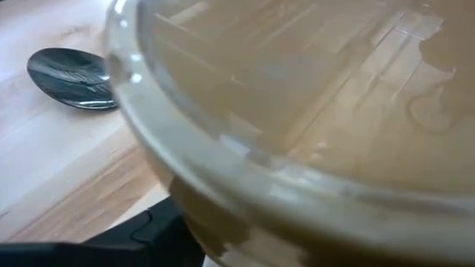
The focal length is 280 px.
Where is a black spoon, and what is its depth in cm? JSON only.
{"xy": [67, 72], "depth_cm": 14.8}
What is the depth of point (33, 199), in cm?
12.9
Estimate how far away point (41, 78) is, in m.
0.15
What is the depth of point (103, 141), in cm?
14.9
